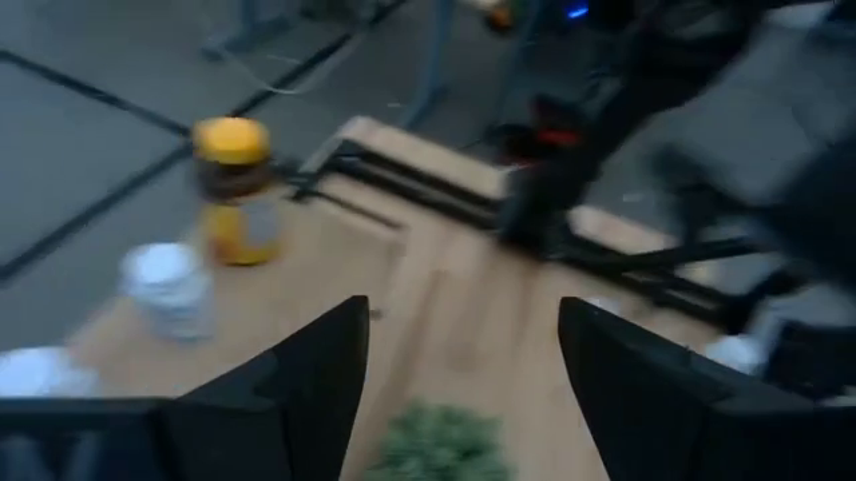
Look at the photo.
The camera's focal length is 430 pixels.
Depth reading at the yellow cap seen at (230, 138)? [cm] Roughly is fine. Answer: 35 centimetres.
distance left right from fingers to the yellow cap seen at (230, 138)? [cm] Roughly is fine. Answer: 17 centimetres left.
Looking through the wrist camera, do I go up or down to face the yellow cap seen at (230, 138) head-on? Answer: Up.
